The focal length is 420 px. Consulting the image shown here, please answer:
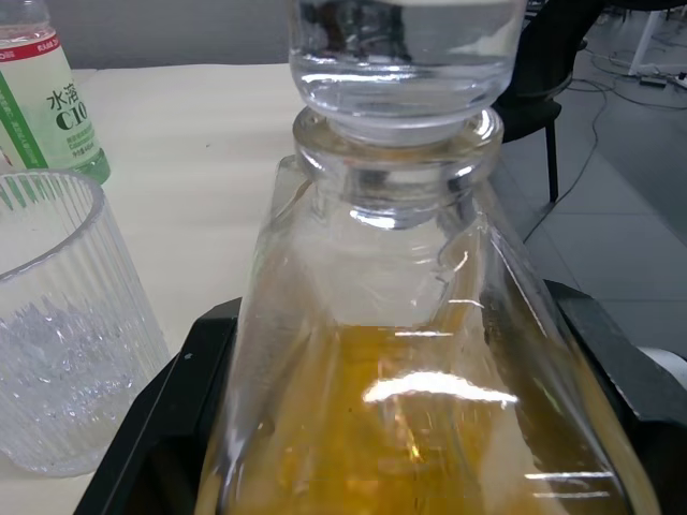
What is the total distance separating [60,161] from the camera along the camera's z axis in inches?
11.47

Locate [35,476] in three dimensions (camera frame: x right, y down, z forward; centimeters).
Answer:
(-11.5, 8.3, 15.8)

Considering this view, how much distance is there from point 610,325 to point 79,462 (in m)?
0.177

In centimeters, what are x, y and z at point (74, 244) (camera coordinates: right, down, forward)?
(-7.5, -0.4, 11.8)

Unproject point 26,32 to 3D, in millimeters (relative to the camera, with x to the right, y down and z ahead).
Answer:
(-194, -138, 257)

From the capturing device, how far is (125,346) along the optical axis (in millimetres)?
149

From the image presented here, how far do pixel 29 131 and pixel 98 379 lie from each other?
21.9 cm

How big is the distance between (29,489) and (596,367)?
0.630 feet

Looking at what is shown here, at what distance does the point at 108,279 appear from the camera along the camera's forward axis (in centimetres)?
13.5

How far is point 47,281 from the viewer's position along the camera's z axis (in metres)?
0.114

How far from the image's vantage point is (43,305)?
0.380 ft

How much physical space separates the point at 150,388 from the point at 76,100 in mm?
311

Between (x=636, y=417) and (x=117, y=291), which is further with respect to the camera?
(x=117, y=291)

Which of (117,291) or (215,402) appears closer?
(215,402)

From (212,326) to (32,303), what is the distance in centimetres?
7.6

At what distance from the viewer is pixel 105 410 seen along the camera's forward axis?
0.493 ft

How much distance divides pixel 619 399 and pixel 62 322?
0.137 m

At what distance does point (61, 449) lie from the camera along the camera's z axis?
0.147 m

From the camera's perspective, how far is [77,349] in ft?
0.431

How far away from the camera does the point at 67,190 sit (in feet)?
0.482
